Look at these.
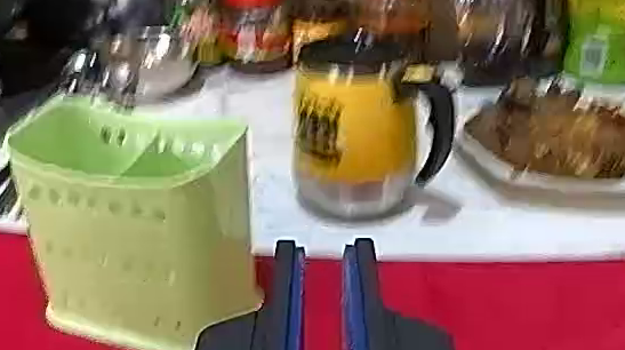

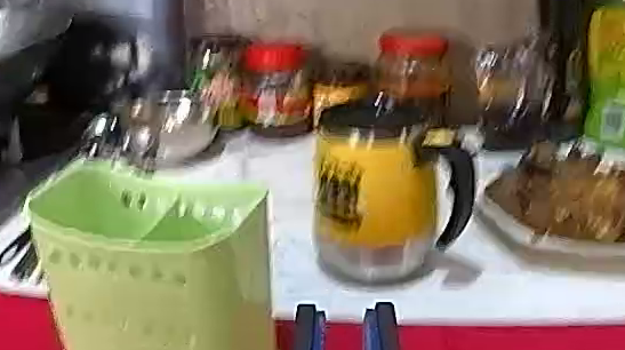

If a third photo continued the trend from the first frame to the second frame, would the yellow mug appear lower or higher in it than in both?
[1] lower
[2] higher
1
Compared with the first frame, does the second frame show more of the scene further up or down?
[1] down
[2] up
2
